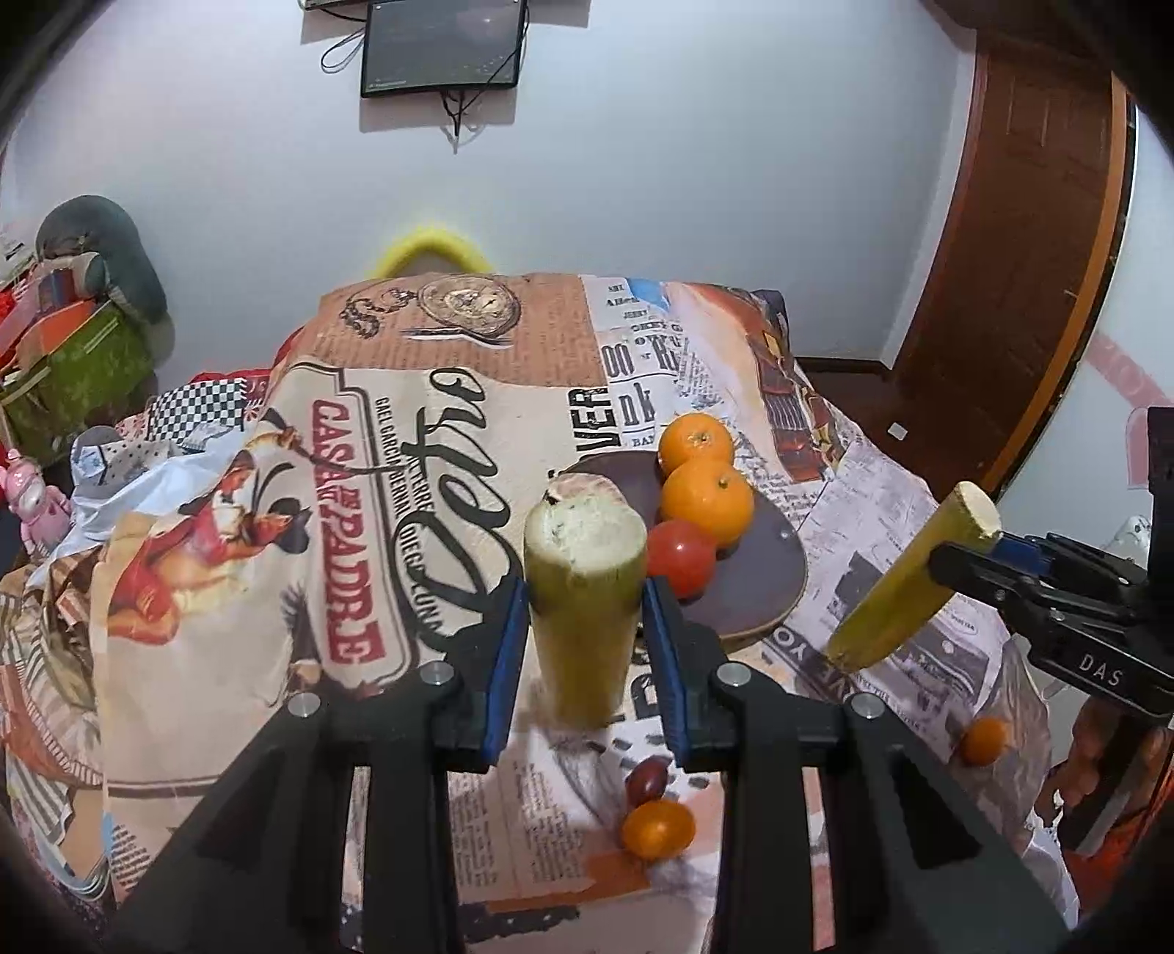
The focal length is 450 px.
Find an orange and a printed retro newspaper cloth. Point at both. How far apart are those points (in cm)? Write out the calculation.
Orange: pixel (706, 494), depth ≈ 28.9 cm
Printed retro newspaper cloth: pixel (360, 528), depth ≈ 29.4 cm
Gap across the image ≈ 24.3 cm
Depth gap = 29.4 − 28.9 = 0.5 cm
Total distance = √(gap across the image² + depth gap²) = √(24.3² + 0.5²) = 24.3 cm
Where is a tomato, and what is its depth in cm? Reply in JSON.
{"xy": [682, 555], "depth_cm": 25.4}
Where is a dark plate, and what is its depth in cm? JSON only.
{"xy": [756, 584], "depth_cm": 28.5}
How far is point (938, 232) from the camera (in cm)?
135.4
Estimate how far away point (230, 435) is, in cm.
52.8
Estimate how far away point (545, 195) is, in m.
1.081
